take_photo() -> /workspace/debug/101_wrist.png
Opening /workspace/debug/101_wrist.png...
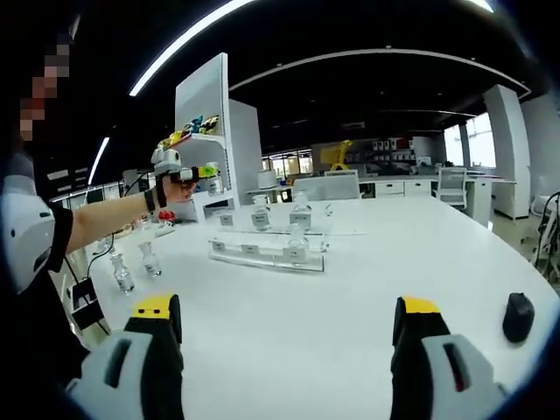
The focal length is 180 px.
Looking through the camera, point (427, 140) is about 150 inches away.
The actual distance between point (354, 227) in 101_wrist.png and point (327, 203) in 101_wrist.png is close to 20 inches.
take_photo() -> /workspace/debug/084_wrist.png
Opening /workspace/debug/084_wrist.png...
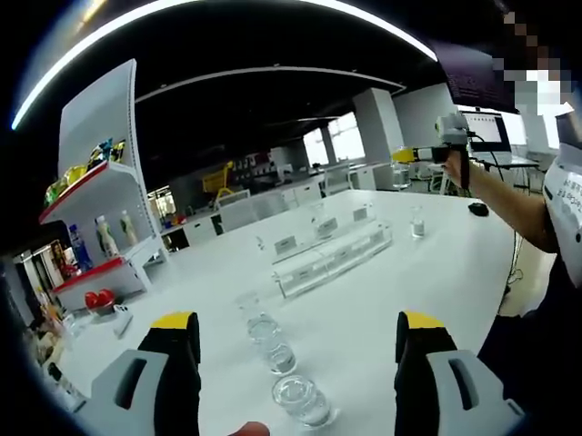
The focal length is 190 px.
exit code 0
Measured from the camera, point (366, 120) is 158 inches away.
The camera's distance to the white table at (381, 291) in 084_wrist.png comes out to 13 inches.
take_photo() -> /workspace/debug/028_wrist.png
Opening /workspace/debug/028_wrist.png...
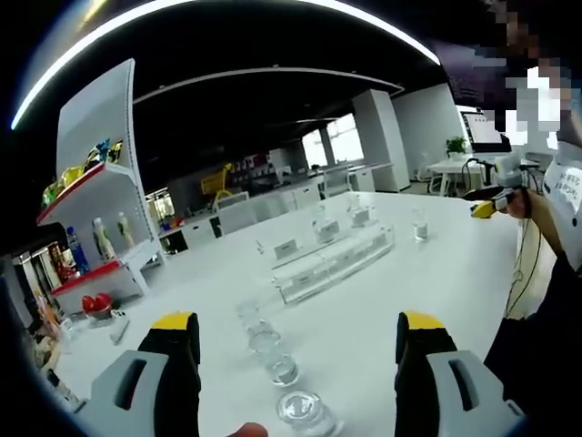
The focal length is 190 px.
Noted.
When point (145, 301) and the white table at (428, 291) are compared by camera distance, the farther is point (145, 301).
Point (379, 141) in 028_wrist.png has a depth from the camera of 154 inches.
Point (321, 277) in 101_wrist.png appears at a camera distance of 14 inches.
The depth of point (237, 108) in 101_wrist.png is 125 inches.
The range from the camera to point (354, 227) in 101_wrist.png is 24 inches.
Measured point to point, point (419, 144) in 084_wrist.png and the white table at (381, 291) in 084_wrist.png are 214 inches apart.
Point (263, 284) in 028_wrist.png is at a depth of 19 inches.
